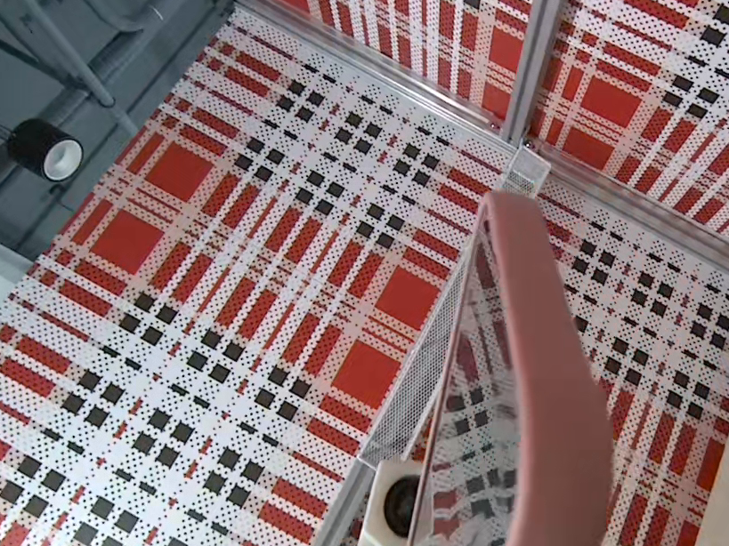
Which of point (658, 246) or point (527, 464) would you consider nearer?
point (527, 464)

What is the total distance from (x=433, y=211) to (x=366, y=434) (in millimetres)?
317

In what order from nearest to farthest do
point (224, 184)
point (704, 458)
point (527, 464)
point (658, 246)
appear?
point (527, 464) < point (704, 458) < point (658, 246) < point (224, 184)

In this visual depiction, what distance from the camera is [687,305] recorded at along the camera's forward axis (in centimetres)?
83.0

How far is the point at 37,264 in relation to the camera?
0.946 metres

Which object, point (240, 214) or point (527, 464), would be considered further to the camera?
point (240, 214)

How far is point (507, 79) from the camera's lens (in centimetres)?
81.8

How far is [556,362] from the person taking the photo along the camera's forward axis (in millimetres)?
83

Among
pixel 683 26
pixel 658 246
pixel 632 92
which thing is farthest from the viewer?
pixel 658 246

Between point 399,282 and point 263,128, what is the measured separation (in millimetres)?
309

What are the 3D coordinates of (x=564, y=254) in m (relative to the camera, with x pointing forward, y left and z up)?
(0.873, -0.309, 0.026)

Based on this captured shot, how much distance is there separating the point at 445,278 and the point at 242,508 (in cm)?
38.1

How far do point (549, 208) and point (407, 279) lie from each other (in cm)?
24.6

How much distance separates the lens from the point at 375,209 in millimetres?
921

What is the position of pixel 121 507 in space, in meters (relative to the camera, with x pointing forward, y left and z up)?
(0.841, 0.281, -0.269)

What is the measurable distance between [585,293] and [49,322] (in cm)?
73.0

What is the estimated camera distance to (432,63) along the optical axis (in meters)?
0.891

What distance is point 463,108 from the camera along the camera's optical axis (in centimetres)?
92.4

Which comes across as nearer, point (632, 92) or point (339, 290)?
point (632, 92)

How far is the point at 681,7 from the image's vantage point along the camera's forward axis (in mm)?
565

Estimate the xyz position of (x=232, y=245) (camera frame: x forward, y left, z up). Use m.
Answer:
(0.925, 0.172, 0.037)

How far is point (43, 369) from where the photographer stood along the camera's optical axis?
0.903 metres

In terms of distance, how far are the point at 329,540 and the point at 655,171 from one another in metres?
0.638
